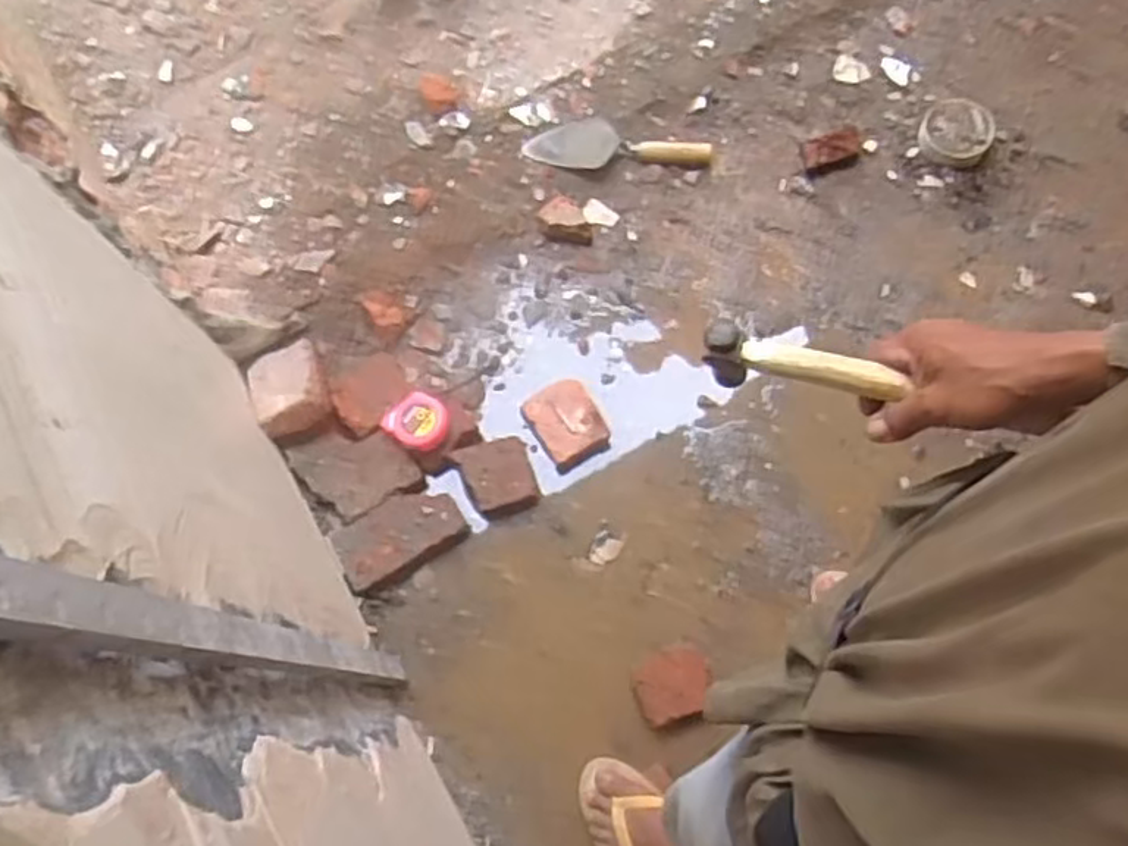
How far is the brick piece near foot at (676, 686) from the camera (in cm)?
133.1
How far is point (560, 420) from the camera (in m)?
1.458
